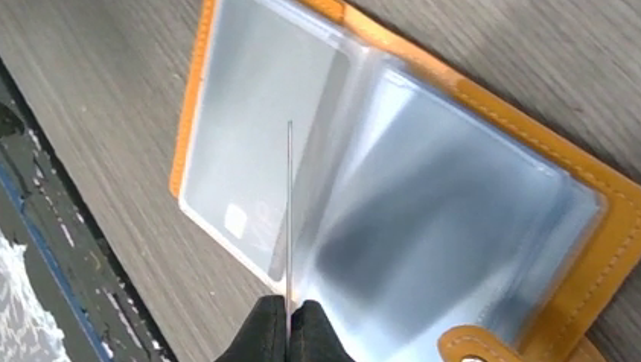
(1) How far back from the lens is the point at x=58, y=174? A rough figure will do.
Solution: About 359 mm.
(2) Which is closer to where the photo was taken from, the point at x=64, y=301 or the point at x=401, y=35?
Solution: The point at x=401, y=35 is the nearer one.
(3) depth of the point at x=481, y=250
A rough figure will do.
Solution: It's 165 mm away.
